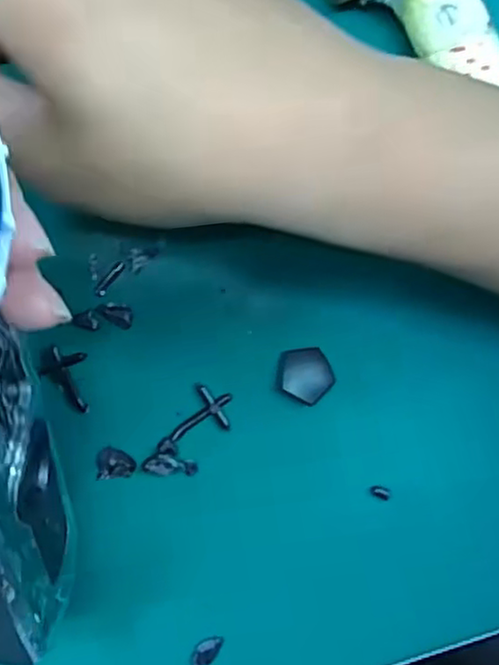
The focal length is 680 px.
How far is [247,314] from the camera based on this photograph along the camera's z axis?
0.770 ft

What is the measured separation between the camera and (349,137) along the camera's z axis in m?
0.163

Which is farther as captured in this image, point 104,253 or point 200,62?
point 104,253

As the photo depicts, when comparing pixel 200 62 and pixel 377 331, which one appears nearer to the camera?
pixel 200 62

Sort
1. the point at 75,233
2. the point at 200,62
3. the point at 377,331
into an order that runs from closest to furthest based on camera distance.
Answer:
the point at 200,62 < the point at 75,233 < the point at 377,331

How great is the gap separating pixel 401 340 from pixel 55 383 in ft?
0.397

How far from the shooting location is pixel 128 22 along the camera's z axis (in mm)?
152

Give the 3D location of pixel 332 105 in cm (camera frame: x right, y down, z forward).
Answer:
(2.0, -5.5, 16.3)

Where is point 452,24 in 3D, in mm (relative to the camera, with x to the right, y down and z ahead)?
(66, -100, 219)

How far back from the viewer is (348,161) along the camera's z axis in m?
0.164

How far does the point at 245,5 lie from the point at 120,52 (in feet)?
0.111

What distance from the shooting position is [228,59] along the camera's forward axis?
0.159 metres

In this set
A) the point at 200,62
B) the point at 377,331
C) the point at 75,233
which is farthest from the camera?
the point at 377,331

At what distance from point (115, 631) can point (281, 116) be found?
0.174m

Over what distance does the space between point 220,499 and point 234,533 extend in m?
0.013

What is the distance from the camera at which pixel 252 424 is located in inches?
9.28

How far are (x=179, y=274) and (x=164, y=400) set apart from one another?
0.043 meters

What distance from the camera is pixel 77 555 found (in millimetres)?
223

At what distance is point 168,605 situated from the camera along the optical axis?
23.3 centimetres

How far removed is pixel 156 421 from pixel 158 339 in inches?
1.10

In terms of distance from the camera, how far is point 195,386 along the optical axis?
232 millimetres

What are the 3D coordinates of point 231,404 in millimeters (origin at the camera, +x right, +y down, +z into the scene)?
(-6, 25, 234)

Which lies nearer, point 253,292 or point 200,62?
point 200,62
